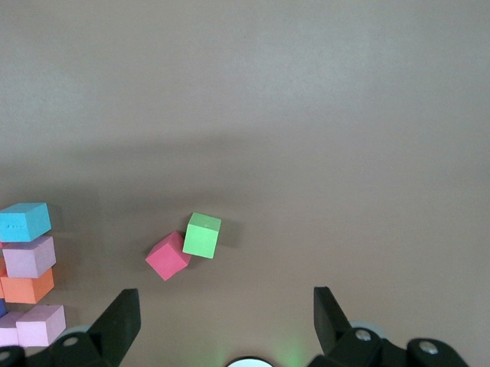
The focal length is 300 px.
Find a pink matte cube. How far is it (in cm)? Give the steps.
Pixel: (27, 259)
Opposite edges: (27, 242), (34, 277)
Size in pixels = sqrt((34 - 27)**2 + (277 - 242)**2) = 36 px
Actual size ~ 7.1 cm
Depth = focal length * actual size / size in pixels = 300 * 7.1 / 36 = 59.2 cm
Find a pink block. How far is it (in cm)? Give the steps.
Pixel: (167, 259)
Opposite edges: (153, 269), (182, 246)
Size in pixels = sqrt((182 - 153)**2 + (269 - 246)**2) = 37 px
Actual size ~ 6.9 cm
Depth = focal length * actual size / size in pixels = 300 * 6.9 / 37 = 55.9 cm
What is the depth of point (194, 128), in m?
0.56
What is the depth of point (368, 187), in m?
0.58
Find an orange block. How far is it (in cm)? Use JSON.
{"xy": [19, 290], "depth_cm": 58.9}
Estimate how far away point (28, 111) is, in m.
0.56
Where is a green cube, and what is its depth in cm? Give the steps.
Pixel: (203, 227)
Opposite edges: (197, 255), (206, 215)
Size in pixels = sqrt((206 - 197)**2 + (255 - 215)**2) = 41 px
Actual size ~ 7.8 cm
Depth = focal length * actual size / size in pixels = 300 * 7.8 / 41 = 57.1 cm
